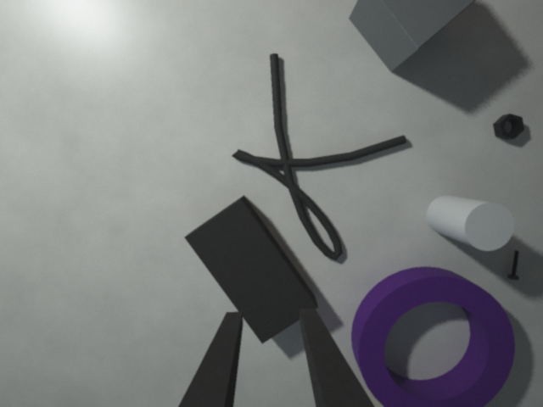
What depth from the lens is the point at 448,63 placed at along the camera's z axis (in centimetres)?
24.6

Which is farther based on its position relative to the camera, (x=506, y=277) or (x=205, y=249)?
(x=506, y=277)

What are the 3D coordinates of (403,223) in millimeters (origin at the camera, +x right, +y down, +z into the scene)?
(102, 15, 259)

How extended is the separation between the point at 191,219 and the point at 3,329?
17.9 centimetres

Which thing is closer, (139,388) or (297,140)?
(297,140)

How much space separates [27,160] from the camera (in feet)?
0.843

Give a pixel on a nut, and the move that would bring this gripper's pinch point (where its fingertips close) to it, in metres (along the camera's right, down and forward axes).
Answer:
(515, 126), offset (0.179, -0.105, 0.101)

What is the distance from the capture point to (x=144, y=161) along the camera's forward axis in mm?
256

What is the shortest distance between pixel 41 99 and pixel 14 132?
3.3 cm

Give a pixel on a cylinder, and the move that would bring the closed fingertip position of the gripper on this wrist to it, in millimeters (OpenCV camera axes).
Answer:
(471, 221), offset (123, -38, 60)

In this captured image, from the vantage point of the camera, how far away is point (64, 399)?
27.8 cm

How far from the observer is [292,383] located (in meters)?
0.275

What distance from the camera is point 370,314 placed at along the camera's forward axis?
0.242 meters

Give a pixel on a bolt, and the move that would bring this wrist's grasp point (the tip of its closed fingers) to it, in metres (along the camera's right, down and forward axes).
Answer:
(514,267), offset (0.186, 0.000, 0.112)

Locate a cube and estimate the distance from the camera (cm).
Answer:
(402,25), 19.7 cm

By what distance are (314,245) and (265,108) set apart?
0.111 metres

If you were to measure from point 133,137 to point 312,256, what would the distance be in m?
0.164

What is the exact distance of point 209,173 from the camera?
0.842 feet

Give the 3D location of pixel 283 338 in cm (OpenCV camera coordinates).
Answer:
(1.0, 10.9, 27.0)

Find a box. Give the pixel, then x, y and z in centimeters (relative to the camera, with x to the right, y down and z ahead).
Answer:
(252, 269), at (-1.4, 4.7, 24.0)

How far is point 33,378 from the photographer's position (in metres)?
0.276
